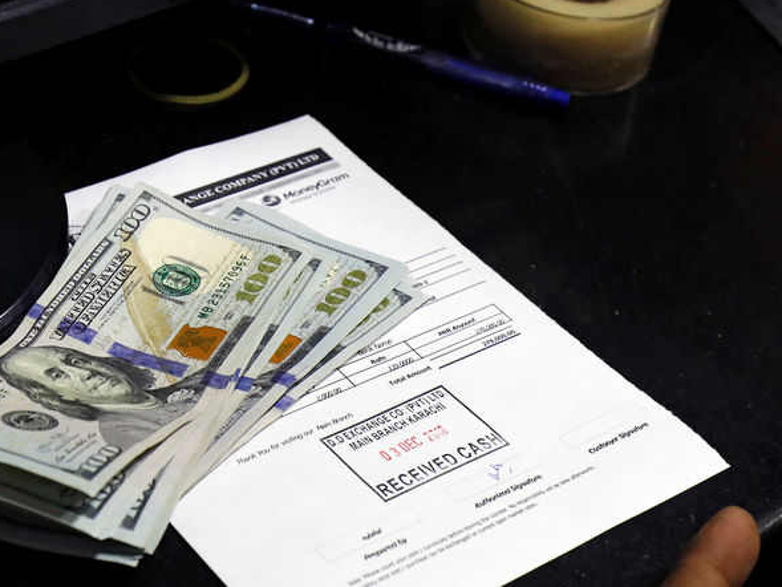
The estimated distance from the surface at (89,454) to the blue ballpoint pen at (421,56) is 27 cm.
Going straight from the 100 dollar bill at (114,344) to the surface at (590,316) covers 17 cm.
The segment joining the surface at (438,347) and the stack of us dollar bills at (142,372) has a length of 10 cm.
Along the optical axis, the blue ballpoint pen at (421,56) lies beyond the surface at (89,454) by 20 cm.
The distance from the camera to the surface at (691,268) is 64 cm.
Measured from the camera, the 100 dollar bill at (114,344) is 58 cm away.
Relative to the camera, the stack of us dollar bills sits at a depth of 57 cm.
